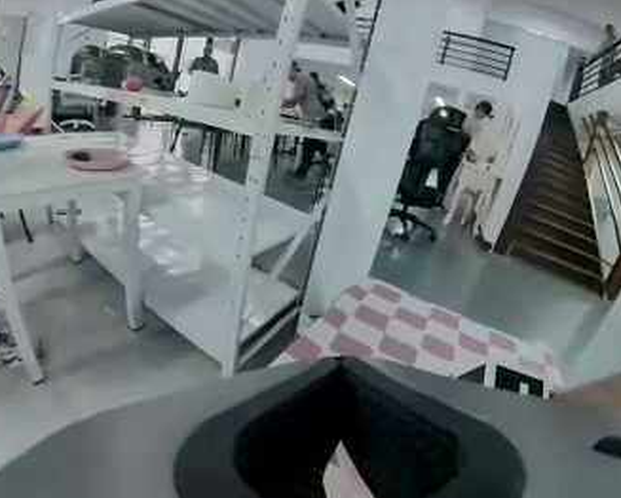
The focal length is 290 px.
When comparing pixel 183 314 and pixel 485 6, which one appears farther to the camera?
pixel 485 6

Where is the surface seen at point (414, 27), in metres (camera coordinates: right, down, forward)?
(0.358, -0.774, 0.790)

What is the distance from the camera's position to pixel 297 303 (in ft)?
4.87

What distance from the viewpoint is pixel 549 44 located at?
3801 mm

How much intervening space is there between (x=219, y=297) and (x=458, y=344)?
1.09 m

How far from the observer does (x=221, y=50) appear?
18.204 ft

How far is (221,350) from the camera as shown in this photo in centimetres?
110.6

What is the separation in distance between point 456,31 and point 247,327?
678.1 cm

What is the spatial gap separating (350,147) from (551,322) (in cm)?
191.4

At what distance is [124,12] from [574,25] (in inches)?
292.22

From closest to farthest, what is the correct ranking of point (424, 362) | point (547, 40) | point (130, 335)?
point (424, 362) < point (130, 335) < point (547, 40)

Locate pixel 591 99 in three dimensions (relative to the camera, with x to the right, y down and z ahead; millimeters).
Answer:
(4751, -2442, 3153)

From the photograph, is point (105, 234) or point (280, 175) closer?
point (105, 234)

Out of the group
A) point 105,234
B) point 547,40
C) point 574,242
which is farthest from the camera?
point 547,40

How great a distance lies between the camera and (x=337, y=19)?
2.649 ft

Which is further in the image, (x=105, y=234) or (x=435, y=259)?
(x=435, y=259)

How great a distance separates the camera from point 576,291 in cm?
210.9

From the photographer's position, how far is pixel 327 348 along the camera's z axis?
0.56 metres

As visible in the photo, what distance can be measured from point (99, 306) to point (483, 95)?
6.84 m

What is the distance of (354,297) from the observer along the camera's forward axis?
0.74m

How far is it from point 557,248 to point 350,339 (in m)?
3.23

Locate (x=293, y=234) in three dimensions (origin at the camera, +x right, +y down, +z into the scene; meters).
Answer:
(-0.070, -0.057, 1.155)

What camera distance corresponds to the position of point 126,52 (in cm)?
118.3
